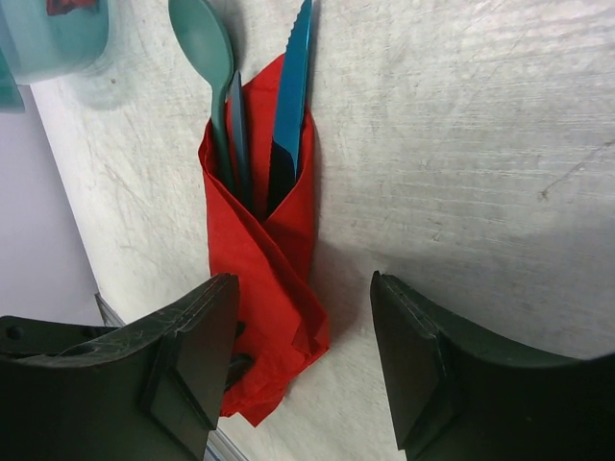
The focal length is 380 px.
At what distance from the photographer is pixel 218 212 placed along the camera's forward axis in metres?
0.18

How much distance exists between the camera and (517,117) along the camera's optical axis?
9.8cm

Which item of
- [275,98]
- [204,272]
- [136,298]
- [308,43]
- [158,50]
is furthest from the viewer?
[136,298]

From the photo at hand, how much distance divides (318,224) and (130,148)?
0.762 feet

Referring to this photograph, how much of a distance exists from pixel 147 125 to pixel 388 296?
0.790ft

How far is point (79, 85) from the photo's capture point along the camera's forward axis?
38.3 cm

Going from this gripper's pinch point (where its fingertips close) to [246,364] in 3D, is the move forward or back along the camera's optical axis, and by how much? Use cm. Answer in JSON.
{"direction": "forward", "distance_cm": 5.1}

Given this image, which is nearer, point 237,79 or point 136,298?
point 237,79

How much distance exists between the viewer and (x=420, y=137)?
0.12 meters

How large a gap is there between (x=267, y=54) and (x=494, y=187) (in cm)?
10.8

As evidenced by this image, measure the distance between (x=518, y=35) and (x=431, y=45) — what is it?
23 millimetres

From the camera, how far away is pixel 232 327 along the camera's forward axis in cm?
13.5

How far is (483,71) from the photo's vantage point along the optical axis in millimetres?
100

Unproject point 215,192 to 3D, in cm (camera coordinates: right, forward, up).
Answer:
(-4.3, 18.0, 1.7)

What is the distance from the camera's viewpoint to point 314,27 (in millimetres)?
137

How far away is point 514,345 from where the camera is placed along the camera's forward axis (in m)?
0.08

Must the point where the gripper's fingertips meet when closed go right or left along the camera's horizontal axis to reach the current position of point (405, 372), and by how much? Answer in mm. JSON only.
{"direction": "right", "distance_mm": 29}

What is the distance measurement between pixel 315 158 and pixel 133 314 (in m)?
0.48

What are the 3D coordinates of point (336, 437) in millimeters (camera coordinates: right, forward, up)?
(18, 219, -121)

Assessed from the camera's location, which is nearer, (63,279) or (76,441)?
(76,441)

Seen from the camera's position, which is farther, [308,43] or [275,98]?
[275,98]

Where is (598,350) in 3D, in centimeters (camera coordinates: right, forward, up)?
(7.9, 10.1, -3.3)

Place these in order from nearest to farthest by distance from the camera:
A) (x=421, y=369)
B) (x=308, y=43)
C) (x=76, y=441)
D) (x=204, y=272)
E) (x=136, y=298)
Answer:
(x=76, y=441) → (x=421, y=369) → (x=308, y=43) → (x=204, y=272) → (x=136, y=298)

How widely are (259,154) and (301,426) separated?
0.594 feet

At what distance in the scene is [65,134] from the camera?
499mm

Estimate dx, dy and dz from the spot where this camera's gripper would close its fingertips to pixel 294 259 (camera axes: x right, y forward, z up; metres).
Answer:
(-0.002, 0.025, 0.005)

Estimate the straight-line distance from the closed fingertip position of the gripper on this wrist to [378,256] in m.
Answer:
0.03
